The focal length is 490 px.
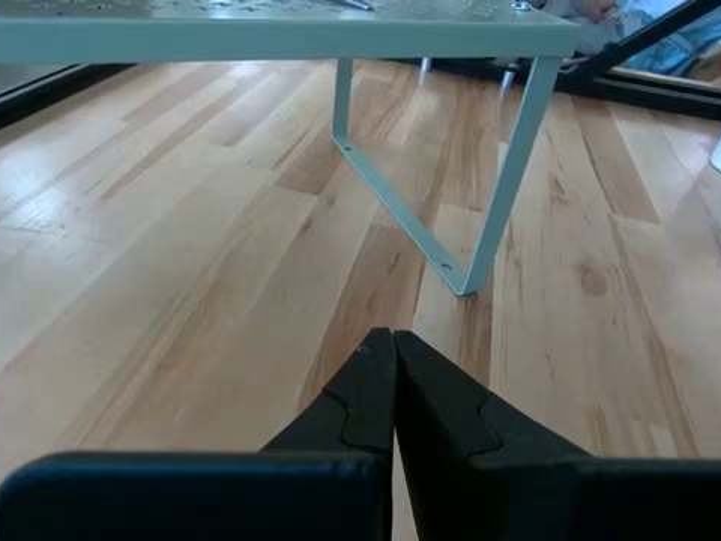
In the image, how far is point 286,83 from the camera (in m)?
0.546

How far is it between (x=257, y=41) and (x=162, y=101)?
361 mm

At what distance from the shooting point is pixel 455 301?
0.963ft

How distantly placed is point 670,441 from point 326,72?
1.692ft

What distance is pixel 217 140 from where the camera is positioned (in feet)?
1.372

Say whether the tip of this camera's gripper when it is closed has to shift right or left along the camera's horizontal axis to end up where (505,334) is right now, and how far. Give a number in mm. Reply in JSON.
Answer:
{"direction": "right", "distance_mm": 75}

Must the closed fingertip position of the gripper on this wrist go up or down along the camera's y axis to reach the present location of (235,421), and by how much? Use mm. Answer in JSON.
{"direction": "down", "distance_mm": 47}

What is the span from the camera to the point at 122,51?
0.144m

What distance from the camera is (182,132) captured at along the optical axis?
0.423 meters

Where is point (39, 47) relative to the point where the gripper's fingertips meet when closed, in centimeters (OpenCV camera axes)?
(-9.8, -8.4, 2.6)

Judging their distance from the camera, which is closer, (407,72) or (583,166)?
(583,166)

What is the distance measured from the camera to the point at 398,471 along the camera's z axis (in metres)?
0.203

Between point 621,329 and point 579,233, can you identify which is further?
point 579,233

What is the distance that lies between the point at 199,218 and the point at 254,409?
0.523 ft

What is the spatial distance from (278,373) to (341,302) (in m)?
0.061

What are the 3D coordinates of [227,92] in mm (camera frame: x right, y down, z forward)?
(-140, -187, 507)

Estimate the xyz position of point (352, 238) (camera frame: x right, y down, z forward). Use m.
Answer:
(-0.006, -0.022, 0.330)

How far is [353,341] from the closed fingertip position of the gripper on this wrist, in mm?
150

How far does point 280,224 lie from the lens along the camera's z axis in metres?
0.333

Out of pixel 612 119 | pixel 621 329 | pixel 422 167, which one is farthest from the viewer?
pixel 612 119

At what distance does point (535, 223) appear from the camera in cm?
37.5

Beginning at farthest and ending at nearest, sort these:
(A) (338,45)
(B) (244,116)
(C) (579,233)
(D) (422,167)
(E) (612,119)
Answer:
(E) (612,119), (B) (244,116), (D) (422,167), (C) (579,233), (A) (338,45)

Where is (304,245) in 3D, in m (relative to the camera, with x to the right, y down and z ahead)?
(-0.037, -0.016, 0.318)

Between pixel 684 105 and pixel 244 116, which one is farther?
pixel 684 105

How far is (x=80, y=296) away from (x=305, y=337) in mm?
125

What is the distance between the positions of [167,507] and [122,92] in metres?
0.535

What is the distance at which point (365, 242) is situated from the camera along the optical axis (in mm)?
329
